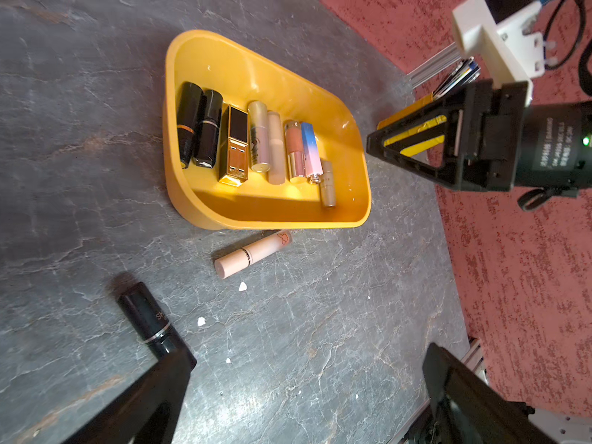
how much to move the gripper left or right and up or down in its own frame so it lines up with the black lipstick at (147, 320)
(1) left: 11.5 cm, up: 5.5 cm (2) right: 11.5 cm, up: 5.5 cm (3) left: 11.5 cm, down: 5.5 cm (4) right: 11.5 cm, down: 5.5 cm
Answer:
3
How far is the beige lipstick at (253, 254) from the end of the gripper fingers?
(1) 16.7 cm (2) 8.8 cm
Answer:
1
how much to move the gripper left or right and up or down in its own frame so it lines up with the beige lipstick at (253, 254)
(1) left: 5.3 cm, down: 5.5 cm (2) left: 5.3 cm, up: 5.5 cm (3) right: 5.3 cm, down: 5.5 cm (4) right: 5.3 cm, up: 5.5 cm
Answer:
1
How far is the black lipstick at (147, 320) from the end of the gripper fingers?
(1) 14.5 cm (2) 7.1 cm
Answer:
1
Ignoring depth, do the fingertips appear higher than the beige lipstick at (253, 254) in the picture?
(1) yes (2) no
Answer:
2
